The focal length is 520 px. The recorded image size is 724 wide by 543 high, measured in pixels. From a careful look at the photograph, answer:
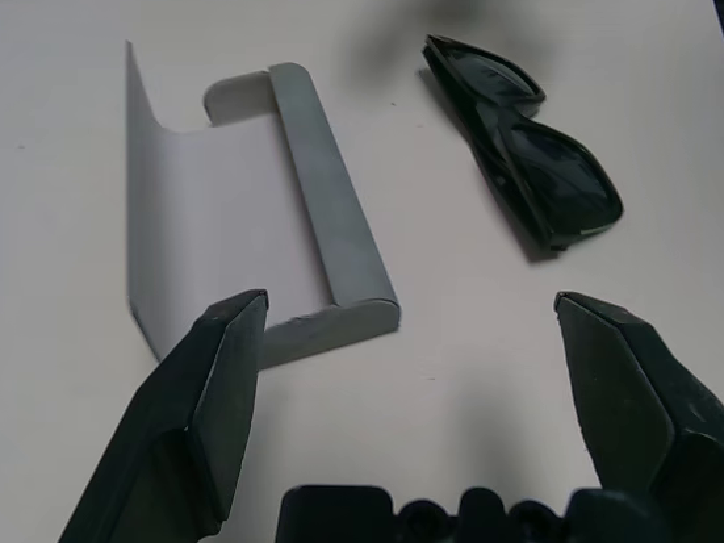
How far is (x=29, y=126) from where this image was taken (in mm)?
300

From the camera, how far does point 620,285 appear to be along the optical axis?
0.194 m

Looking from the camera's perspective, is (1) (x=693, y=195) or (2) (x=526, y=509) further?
(1) (x=693, y=195)

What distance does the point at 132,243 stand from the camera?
17.0 cm

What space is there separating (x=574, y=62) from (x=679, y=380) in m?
0.247

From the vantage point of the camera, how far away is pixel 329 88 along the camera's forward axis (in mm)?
291

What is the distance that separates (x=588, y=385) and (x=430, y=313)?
0.094 metres

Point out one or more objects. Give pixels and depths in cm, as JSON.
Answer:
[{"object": "case", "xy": [213, 208], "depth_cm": 24.4}]

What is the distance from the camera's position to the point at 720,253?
19.7 cm

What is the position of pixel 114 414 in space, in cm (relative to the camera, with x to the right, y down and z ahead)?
(-8.9, 5.2, 18.6)

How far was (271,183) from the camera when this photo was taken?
9.82 inches

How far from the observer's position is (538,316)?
7.49 inches

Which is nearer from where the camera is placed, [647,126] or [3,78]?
[647,126]

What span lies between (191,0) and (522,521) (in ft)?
1.339

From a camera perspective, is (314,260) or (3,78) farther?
(3,78)

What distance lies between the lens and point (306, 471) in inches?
6.55

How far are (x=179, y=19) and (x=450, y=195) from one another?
0.822ft

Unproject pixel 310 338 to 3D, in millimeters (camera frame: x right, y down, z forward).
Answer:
(-18, 24, 184)
